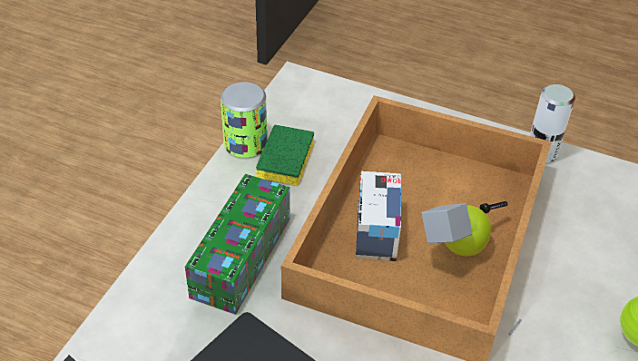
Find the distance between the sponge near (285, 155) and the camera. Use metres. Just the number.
1.39
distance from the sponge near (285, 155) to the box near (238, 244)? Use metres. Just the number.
0.25
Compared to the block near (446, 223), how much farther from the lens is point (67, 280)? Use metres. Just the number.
0.99
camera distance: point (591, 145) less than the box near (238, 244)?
No
